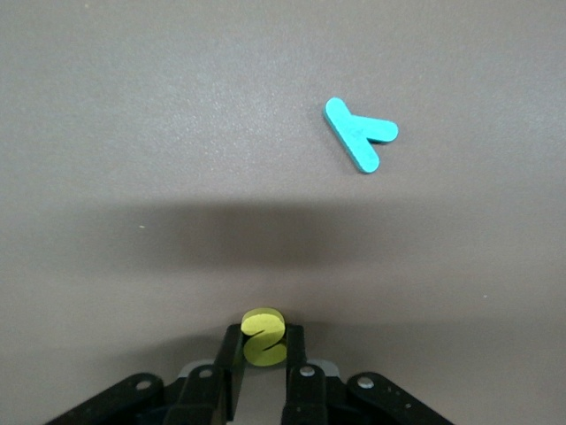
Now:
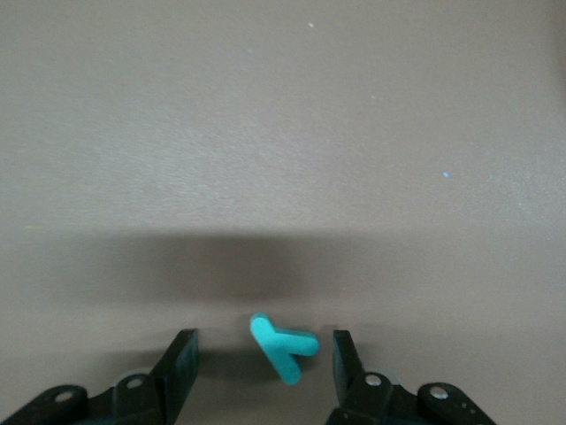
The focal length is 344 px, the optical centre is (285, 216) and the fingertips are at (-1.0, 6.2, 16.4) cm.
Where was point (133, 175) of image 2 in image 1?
out of view
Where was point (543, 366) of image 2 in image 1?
out of view
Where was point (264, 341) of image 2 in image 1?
[340, 123]
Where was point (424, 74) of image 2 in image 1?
out of view
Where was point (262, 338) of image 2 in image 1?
[337, 119]
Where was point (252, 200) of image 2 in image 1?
out of view
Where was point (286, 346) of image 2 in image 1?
[364, 130]
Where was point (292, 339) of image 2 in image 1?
[370, 122]
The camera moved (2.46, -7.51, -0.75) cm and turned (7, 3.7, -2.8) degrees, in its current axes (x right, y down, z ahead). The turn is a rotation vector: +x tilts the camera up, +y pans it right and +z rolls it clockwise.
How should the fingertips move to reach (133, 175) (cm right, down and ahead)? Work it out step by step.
In image 1: out of view, so can't triangulate
Depth: about 15.0 cm
Right of the camera = (x - centre x) * depth / focal length = (133 - 285) * 15.0 / 344 = -6.6 cm
Down from the camera = (y - centre y) * depth / focal length = (175 - 216) * 15.0 / 344 = -1.8 cm
Offset = (right, down, depth) - fingertips = (-6.6, -1.8, 15.0) - (-1.0, 6.2, 16.4) = (-5.6, -8.0, -1.4) cm
Between the fingers? no
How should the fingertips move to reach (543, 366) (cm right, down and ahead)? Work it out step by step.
In image 1: out of view, so can't triangulate
Depth: about 18.1 cm
Right of the camera: about 13.7 cm
Down from the camera: about 8.0 cm
Offset = (right, down, depth) - fingertips = (13.7, 8.0, 18.1) - (-1.0, 6.2, 16.4) = (14.7, 1.8, 1.7) cm
Between the fingers? no
